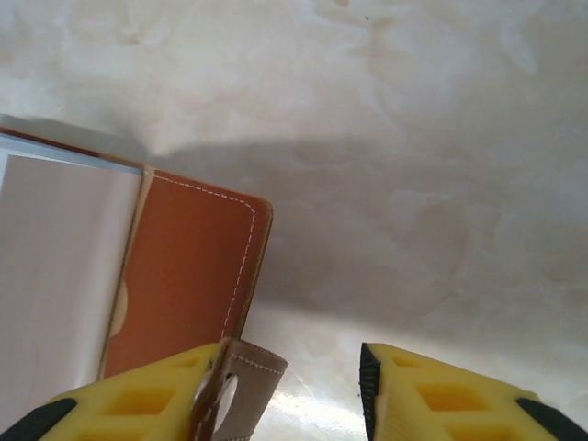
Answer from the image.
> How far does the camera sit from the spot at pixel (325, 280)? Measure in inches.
5.4 inches
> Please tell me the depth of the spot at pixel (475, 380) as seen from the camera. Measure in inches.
2.7 inches
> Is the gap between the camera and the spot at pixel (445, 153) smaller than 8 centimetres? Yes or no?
no
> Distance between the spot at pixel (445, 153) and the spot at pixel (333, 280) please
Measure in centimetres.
6.1 centimetres
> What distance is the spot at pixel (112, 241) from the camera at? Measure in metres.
0.136 metres
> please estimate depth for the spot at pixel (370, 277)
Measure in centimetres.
13.3 centimetres
